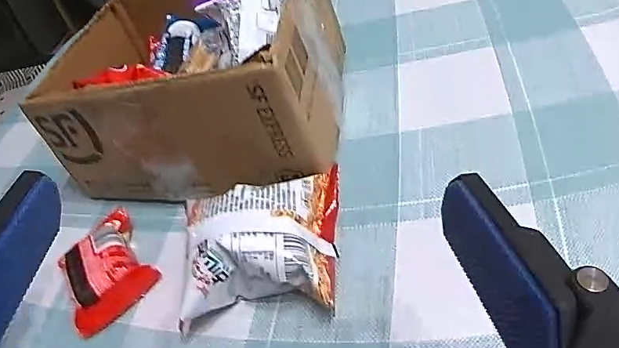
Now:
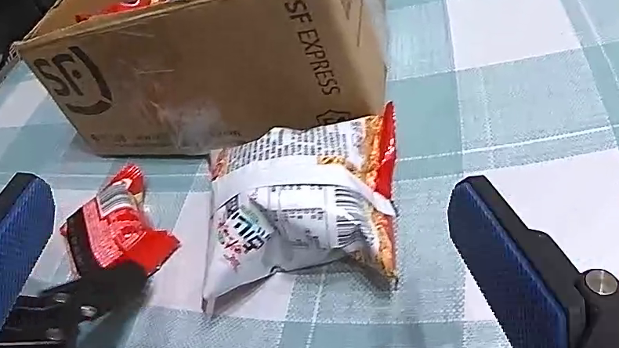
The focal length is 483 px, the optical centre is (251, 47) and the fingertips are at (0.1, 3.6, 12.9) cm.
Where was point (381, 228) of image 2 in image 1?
[322, 267]
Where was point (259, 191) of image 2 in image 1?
[224, 237]
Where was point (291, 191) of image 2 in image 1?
[249, 237]
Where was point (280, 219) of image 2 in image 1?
[240, 258]
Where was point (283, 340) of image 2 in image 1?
out of view
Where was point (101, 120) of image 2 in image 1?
[93, 168]
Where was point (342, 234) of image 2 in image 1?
[288, 272]
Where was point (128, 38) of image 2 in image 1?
[118, 105]
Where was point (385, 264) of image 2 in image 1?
[324, 296]
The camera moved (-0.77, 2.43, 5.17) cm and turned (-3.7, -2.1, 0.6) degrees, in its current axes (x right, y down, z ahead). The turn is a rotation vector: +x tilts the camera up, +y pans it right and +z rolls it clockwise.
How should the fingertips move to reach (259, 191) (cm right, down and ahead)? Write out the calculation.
Match in image 1: (224, 237)
Lens distortion: too large to triangulate
Estimated depth ≈ 19.3 cm
Right of the camera ≈ 0.4 cm
Down from the camera ≈ 6.0 cm
Offset = (right, down, depth) - fingertips = (0.4, 6.0, 19.3) - (0.1, 3.6, 12.9) = (0.3, 2.4, 6.4) cm
If I closed now, would that point be between the fingertips? no
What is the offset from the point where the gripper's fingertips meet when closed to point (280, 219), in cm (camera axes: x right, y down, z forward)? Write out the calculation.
Match in image 1: (240, 258)
Lens distortion: too large to triangulate
Estimated depth ≈ 18.8 cm
Right of the camera ≈ 1.2 cm
Down from the camera ≈ 7.0 cm
Offset = (right, down, depth) - fingertips = (1.2, 7.0, 18.8) - (0.1, 3.6, 12.9) = (1.1, 3.4, 5.9) cm
If I closed now, would that point be between the fingertips? no
